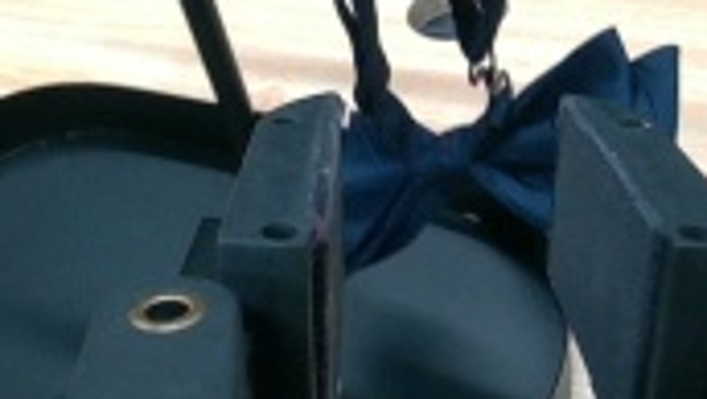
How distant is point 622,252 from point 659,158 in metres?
0.01

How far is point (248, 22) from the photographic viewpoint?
0.46m

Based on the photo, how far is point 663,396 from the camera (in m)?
0.08

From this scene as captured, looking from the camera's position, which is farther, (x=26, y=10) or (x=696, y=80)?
(x=26, y=10)

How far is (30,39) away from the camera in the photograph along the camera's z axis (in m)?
0.49

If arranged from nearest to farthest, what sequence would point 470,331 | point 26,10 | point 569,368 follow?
point 569,368
point 470,331
point 26,10

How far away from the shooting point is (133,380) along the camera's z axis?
63 millimetres

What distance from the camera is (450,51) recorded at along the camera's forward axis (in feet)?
1.34

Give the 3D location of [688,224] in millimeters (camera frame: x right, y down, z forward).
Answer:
(28, 2, 75)

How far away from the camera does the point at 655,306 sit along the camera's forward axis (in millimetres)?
76

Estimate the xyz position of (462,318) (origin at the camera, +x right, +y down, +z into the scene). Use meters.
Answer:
(0.037, 0.040, 0.302)

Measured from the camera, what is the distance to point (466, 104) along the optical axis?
381 mm

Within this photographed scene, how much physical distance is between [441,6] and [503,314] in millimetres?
193

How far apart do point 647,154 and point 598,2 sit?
13.65 inches

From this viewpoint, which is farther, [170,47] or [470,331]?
[170,47]

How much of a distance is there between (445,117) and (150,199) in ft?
0.42

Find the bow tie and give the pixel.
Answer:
(495, 129)

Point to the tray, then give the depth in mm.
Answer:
[18,265], 364 mm

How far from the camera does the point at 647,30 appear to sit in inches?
15.42
